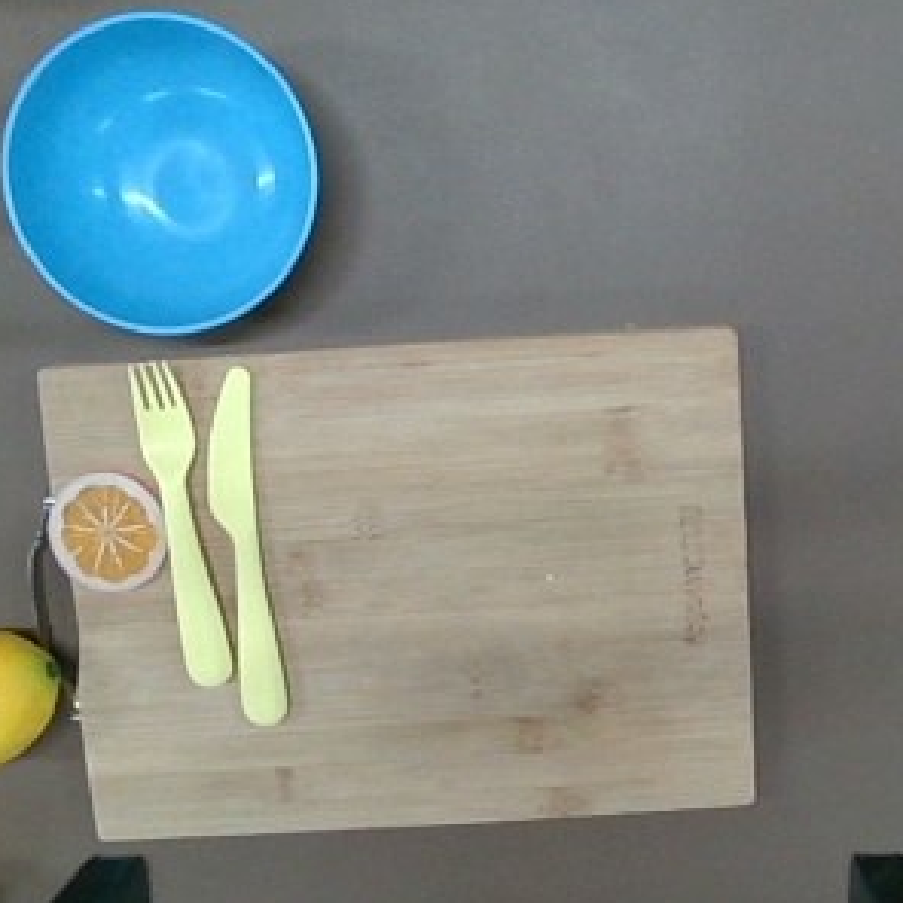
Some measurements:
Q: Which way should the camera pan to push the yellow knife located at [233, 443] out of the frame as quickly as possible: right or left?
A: right
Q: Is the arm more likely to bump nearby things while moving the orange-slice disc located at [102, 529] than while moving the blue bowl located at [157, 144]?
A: no
